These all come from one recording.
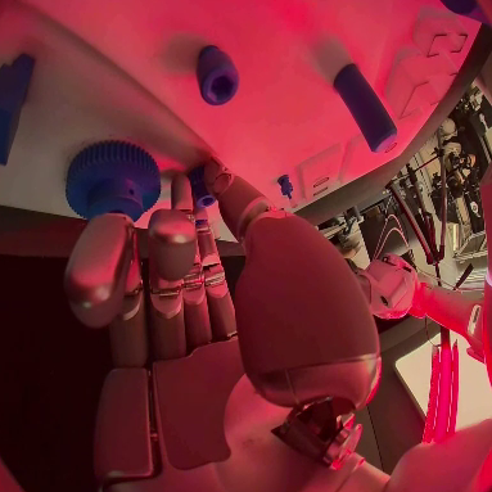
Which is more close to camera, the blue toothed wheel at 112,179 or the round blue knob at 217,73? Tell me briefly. Going with the round blue knob.
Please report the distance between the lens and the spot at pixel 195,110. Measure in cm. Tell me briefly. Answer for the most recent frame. It's 6.6 cm away.
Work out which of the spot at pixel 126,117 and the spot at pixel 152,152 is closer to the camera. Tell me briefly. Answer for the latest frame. Should be the spot at pixel 126,117.
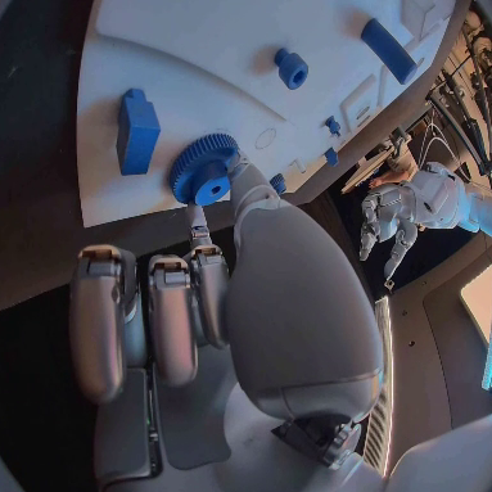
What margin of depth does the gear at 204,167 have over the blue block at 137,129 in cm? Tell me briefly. I'd say 6.5 cm.
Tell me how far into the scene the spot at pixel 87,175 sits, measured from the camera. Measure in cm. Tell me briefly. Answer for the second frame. 7.2 cm or so.
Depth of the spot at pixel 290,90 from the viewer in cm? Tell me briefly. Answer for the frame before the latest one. About 7.5 cm from the camera.
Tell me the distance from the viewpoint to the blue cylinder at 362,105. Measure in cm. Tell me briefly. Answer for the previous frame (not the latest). Around 6.3 cm.
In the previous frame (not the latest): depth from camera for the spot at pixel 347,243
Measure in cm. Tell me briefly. It's about 175.1 cm away.
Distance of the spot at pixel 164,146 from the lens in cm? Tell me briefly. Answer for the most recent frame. Approximately 9.6 cm.
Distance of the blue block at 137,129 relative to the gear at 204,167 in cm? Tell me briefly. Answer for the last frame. ~6.7 cm
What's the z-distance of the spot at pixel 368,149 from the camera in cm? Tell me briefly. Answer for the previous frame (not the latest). The camera is 17.7 cm from the spot at pixel 368,149.
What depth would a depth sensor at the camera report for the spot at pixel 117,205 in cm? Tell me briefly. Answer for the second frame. Its depth is about 11.1 cm.
